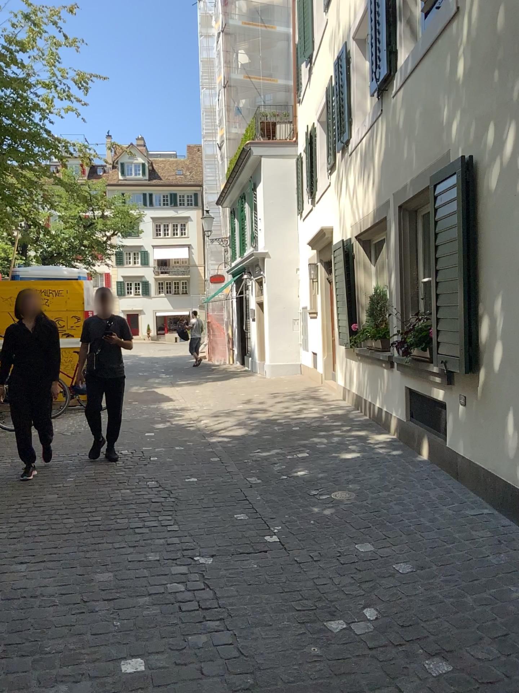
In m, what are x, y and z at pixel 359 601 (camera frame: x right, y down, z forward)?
(0.48, 1.23, 2.77)

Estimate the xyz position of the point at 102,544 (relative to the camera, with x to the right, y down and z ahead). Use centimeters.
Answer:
(-97, 122, 353)

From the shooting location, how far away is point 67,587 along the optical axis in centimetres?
293

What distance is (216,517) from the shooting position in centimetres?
404

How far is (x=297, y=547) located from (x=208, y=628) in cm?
104

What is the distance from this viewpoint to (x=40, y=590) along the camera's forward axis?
2.91 meters

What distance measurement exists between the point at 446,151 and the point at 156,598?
12.0 feet

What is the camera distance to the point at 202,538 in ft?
11.9

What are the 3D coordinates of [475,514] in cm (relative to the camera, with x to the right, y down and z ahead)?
(141, 111, 376)

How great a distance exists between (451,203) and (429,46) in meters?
1.53

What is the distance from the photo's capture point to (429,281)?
4680 millimetres

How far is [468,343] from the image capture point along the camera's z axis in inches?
165

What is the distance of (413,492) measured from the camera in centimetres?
429

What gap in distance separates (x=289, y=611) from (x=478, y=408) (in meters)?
2.23

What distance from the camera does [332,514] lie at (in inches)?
157

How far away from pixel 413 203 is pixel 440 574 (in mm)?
3159

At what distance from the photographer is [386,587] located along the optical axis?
289 centimetres
